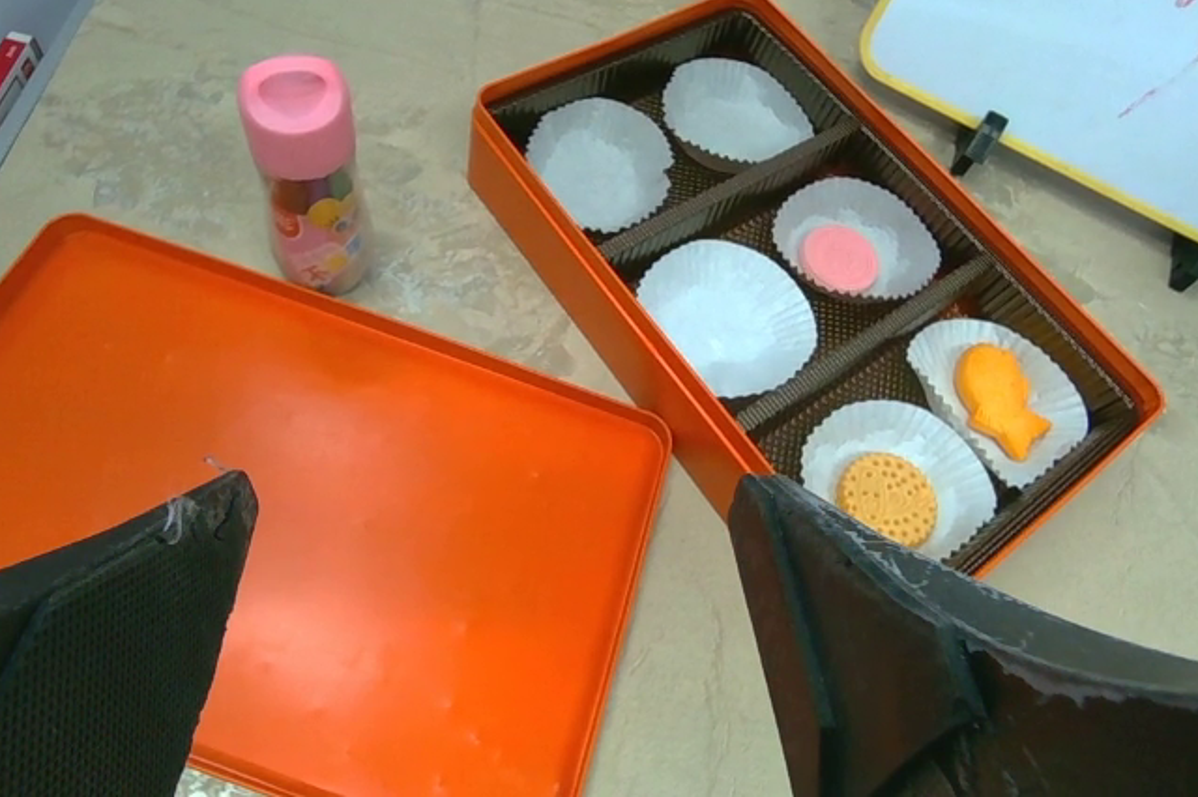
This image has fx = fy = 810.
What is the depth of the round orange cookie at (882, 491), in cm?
37.0
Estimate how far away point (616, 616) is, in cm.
35.0
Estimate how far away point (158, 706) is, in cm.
11.1
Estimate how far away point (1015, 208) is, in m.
0.499
